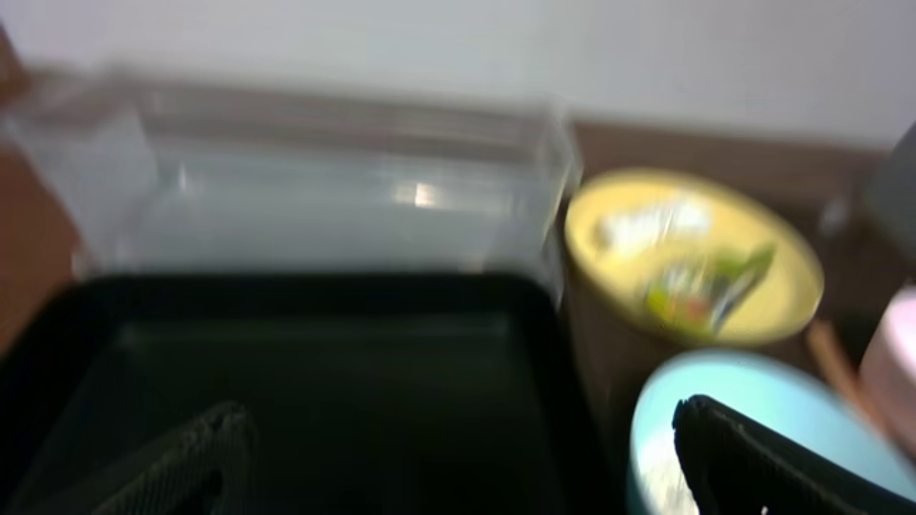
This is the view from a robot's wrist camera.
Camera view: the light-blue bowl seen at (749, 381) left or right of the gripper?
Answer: right
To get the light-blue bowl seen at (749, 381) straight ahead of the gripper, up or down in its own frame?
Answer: down
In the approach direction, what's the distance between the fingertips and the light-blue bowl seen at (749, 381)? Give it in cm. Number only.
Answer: 12.2
